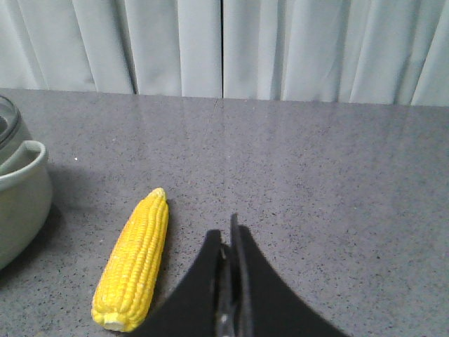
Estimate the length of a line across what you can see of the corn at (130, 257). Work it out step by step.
Actual size ≈ 4.9 cm
Edge pixels: (112, 251), (159, 267)
Apparent size = √((159 − 112)² + (267 − 251)²) = 50 px
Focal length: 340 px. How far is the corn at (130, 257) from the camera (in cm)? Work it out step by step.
Distance from the camera = focal length × actual size / apparent size = 340 × 4.9 / 50 = 33.3 cm
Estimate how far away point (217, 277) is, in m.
0.085
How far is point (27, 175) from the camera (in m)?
0.322
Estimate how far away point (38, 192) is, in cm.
38.8
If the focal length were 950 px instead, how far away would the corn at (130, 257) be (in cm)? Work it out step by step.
Distance from the camera = focal length × actual size / apparent size = 950 × 4.9 / 50 = 93.1 cm
